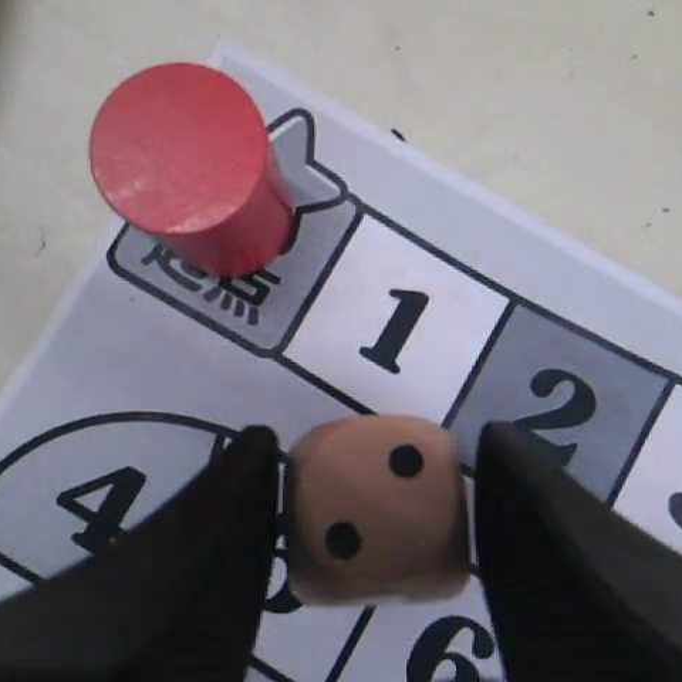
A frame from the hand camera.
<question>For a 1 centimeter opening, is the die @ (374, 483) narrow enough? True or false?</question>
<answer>False.</answer>
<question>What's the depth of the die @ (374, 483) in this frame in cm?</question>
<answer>11.3 centimeters.</answer>
